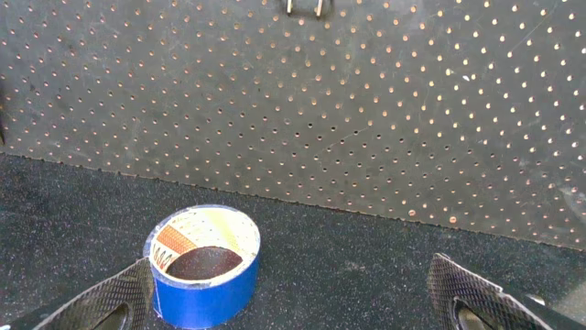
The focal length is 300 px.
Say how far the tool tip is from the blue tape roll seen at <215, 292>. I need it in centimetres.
13.9 centimetres from the fingertips.
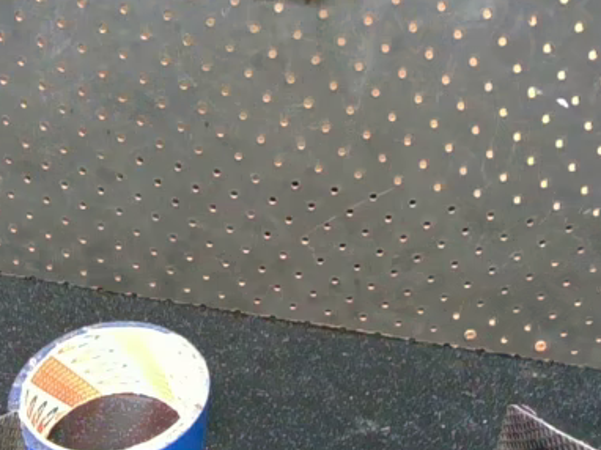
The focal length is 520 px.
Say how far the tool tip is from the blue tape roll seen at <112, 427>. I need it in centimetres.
20.7 centimetres from the fingertips.
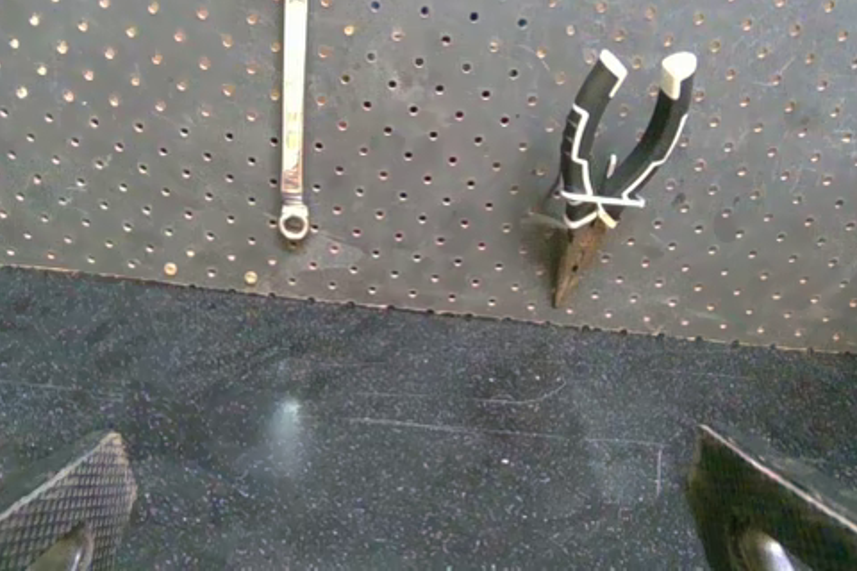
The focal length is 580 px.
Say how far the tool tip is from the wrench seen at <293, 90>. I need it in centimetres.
26.1 centimetres from the fingertips.
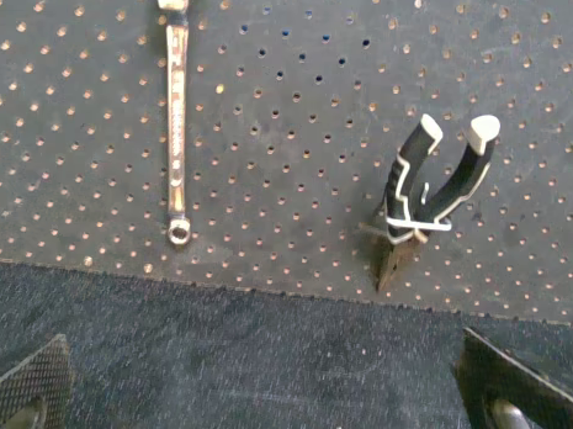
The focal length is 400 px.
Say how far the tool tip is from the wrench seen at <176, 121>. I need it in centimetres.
21.1 centimetres from the fingertips.
